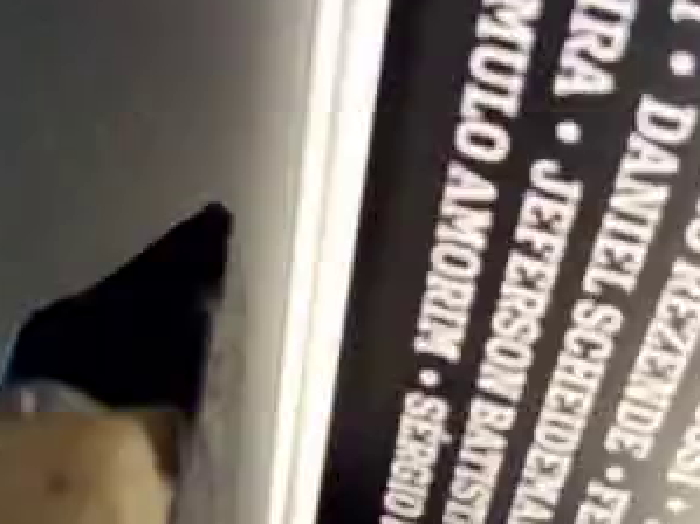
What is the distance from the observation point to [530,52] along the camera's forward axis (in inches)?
24.16

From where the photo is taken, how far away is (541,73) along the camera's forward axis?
620mm

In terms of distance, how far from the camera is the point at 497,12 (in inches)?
23.89

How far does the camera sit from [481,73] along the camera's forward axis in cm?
63.1
